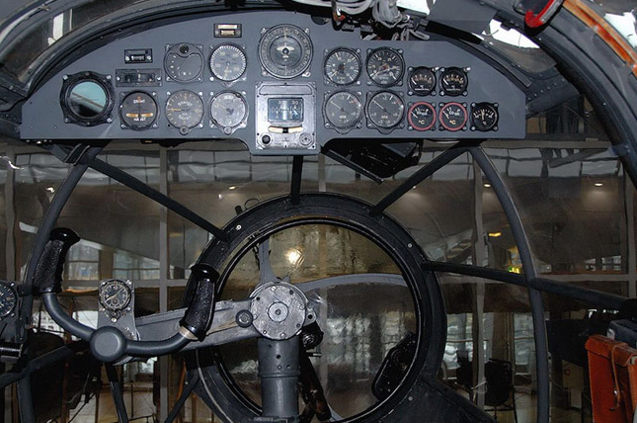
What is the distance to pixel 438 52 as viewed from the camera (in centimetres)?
258

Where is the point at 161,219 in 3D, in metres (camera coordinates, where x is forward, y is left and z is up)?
(5.11, 1.36, -0.07)

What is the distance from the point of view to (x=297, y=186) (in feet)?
11.9

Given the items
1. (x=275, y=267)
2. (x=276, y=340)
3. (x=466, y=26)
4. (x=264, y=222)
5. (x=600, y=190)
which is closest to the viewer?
(x=466, y=26)

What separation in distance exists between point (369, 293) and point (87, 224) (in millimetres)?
2541

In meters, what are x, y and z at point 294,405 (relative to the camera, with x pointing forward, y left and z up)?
(2.41, 0.10, -0.79)

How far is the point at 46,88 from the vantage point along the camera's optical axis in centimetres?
244

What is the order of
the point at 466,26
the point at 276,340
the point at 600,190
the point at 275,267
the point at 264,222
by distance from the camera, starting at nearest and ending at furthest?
the point at 466,26 < the point at 276,340 < the point at 600,190 < the point at 264,222 < the point at 275,267

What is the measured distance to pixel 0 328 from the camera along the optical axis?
2.56m

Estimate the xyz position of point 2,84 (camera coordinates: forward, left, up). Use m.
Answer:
(2.08, 1.13, 0.45)

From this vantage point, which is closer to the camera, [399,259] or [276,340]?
[276,340]

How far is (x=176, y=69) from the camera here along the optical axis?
8.18 feet

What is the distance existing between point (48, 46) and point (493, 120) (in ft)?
5.93

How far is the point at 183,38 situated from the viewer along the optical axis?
2.49 metres

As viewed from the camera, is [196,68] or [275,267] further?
[275,267]

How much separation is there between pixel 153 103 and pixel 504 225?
136 inches

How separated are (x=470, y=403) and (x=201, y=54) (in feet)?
7.64

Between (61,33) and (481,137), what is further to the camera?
(481,137)

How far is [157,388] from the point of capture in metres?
5.18

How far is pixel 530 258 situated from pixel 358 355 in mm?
2119

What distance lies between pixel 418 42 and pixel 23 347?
2.23 meters

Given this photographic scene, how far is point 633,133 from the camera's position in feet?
5.50

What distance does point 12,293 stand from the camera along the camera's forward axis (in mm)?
2588
